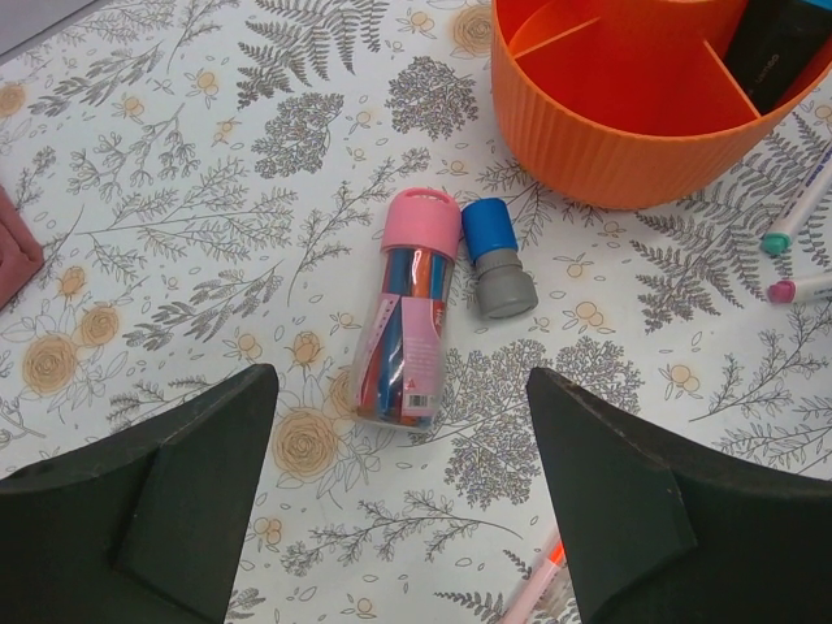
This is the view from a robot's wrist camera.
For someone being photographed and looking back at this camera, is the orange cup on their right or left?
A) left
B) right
A) left
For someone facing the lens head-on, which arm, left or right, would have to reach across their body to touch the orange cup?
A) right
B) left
A) right
